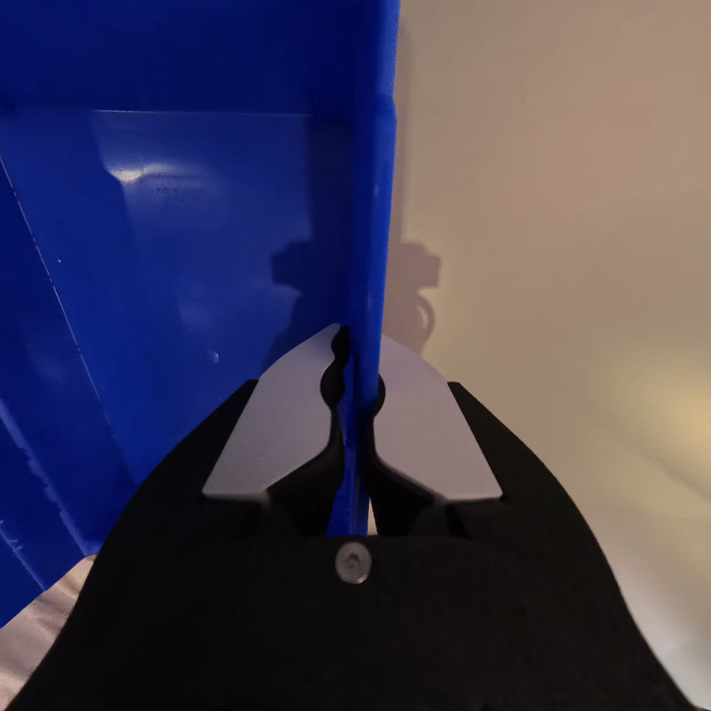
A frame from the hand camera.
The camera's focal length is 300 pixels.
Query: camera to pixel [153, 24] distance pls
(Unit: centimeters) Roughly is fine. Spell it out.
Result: nine centimetres
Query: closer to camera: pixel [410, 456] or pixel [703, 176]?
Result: pixel [410, 456]
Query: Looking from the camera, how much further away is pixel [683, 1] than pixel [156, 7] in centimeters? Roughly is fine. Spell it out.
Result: three centimetres
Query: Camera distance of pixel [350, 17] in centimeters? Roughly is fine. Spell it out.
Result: eight centimetres
